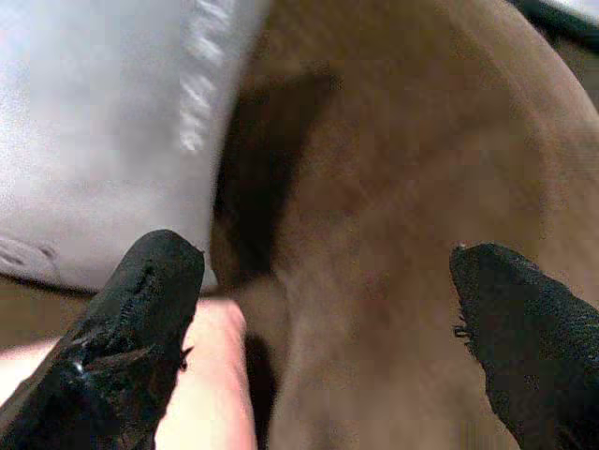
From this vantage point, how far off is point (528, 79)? Approx. 31.8 cm
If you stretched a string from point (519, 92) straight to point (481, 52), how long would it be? Approx. 5.2 cm
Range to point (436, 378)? Approx. 22.5 cm
